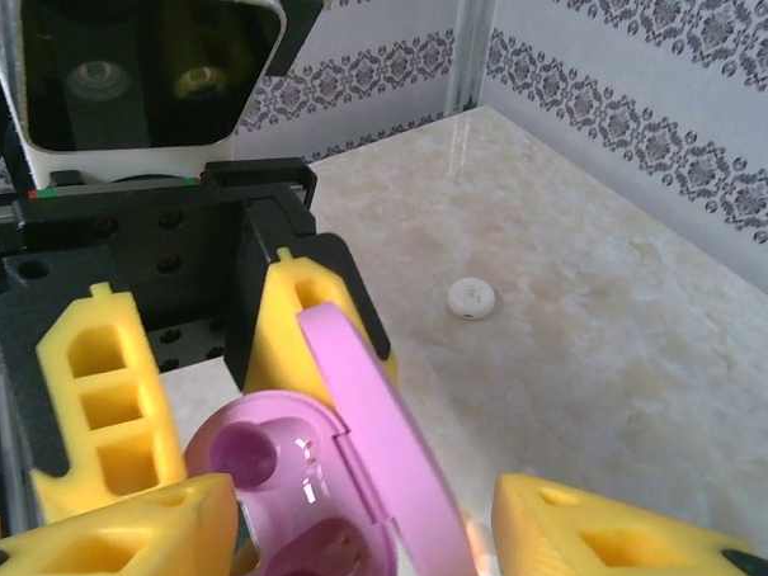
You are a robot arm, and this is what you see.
pre-approach fingertip alignment for the lid located at [403, 468]: right: 0.6 cm, then up: 1.4 cm
measured depth of the lid located at [403, 468]: 8.0 cm
